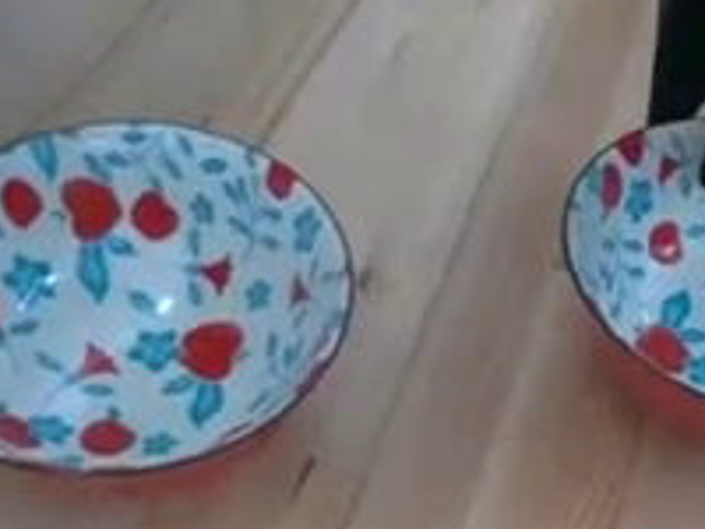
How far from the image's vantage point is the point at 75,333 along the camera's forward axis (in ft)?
1.187

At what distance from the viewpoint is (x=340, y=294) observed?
32.0 centimetres

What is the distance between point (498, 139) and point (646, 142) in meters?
0.087

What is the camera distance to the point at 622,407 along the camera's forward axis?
358mm

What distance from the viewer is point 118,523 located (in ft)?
1.095

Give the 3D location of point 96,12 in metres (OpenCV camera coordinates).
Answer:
(-0.093, -0.095, 0.483)

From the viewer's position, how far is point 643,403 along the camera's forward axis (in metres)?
0.359

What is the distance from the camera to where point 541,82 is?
0.463 m

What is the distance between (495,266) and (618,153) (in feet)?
0.208

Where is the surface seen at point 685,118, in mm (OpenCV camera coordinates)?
(111, -50, 377)

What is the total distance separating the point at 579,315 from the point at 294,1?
19.0 cm

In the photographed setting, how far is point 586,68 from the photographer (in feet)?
1.545

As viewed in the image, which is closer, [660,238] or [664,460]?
[664,460]

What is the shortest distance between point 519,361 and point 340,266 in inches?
3.09

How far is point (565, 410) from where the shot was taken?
0.357m

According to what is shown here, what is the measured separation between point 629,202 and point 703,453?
0.085 m

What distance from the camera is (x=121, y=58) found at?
0.466 m

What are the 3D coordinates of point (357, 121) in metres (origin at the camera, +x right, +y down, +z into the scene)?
(0.004, -0.052, 0.446)
